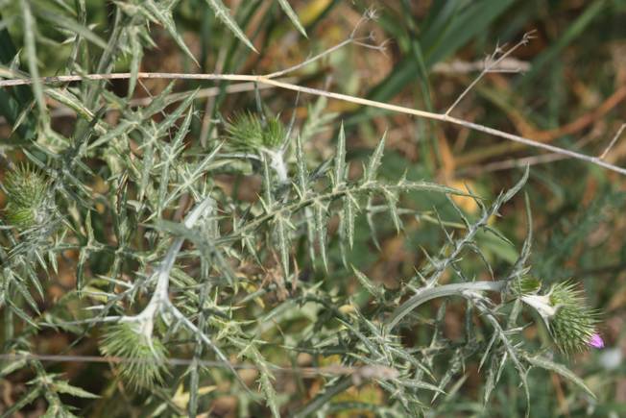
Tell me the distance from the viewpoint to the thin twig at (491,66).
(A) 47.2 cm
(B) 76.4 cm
(A)
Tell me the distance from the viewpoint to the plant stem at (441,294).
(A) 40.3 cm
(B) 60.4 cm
(A)
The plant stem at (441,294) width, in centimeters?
0.4 cm
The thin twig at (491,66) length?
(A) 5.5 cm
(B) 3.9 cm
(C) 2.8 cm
(A)
